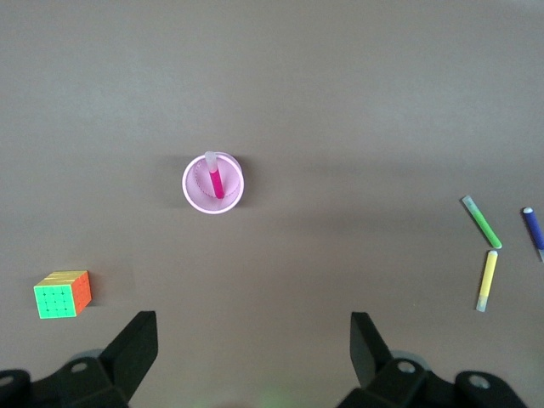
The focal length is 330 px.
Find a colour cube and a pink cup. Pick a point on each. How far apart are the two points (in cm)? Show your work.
Colour cube: pixel (63, 293), depth ≈ 54.3 cm
Pink cup: pixel (197, 186), depth ≈ 56.4 cm
Gap in the image plane ≈ 28.3 cm
Depth gap = 56.4 − 54.3 = 2.1 cm
Distance = √(gap in the image plane² + depth gap²) = √(28.3² + 2.1²) = 28.4 cm
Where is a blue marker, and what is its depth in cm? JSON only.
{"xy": [529, 216], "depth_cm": 63.9}
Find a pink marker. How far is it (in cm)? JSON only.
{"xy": [210, 156], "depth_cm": 46.3}
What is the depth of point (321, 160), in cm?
59.0
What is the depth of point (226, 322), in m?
0.65
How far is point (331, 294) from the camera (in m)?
0.65
